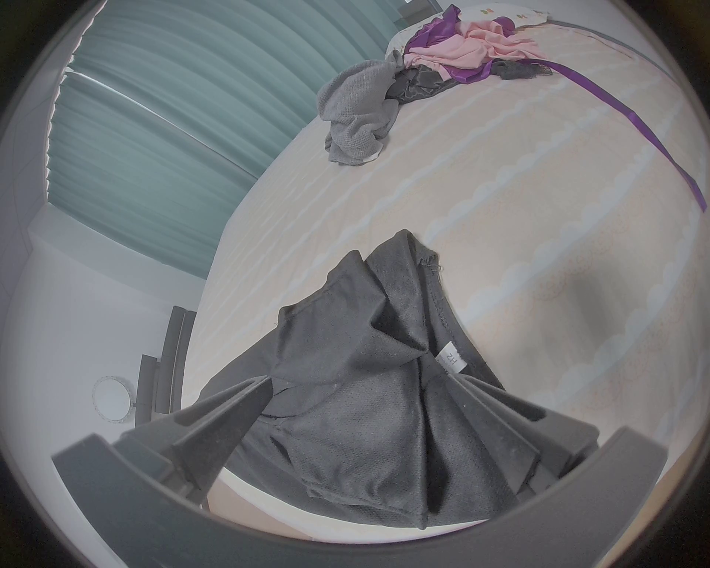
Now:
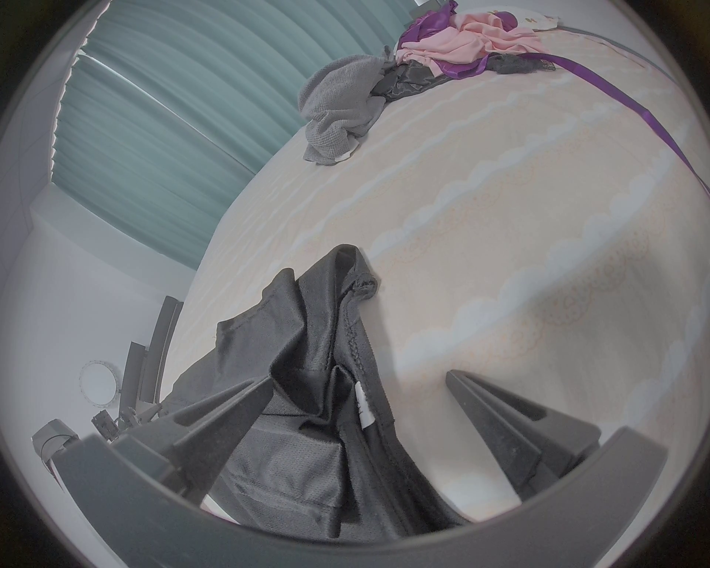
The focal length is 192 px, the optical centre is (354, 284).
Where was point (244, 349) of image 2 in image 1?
[308, 334]
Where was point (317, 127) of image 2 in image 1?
[347, 131]
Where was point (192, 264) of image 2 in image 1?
[200, 273]
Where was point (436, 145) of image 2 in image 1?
[462, 148]
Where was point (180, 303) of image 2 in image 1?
[189, 312]
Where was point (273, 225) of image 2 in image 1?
[306, 223]
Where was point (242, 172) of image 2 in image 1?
[243, 178]
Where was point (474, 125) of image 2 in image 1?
[491, 131]
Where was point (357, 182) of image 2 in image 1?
[394, 180]
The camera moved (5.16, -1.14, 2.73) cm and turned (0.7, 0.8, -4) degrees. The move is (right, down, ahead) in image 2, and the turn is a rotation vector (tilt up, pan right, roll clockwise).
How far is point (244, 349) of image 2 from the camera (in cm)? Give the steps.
Match in image 1: (308, 334)
Lens distortion: too large to triangulate
Estimated depth: about 16.6 cm
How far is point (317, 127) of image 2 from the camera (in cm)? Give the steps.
Match in image 1: (347, 131)
Lens distortion: too large to triangulate
Estimated depth: about 20.8 cm
